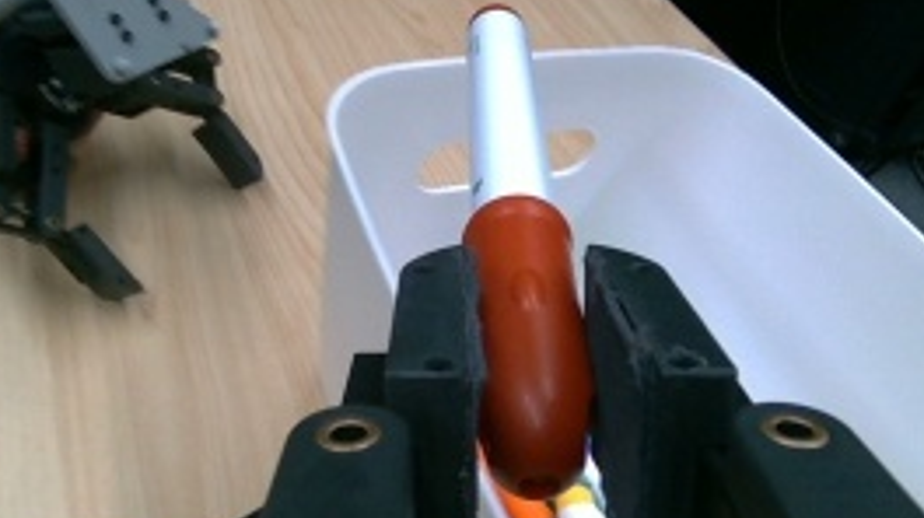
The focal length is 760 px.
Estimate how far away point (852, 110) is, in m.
1.658
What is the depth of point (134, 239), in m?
0.373
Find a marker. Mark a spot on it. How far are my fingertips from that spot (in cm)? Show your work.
Where the fingertips would meet: pixel (524, 314), depth ≈ 11.2 cm
Marker: pixel (519, 236), depth ≈ 11.6 cm
Forward = object depth − fingertip depth = 11.6 − 11.2 = 0.4 cm
Right of the fingertips ≈ 0.0 cm
Down from the fingertips ≈ -1.2 cm
Total distance = √(forward² + right² + down²) = √(0.4² + 0.0² + (-1.2)²) = 1.3 cm
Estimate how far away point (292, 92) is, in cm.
47.6
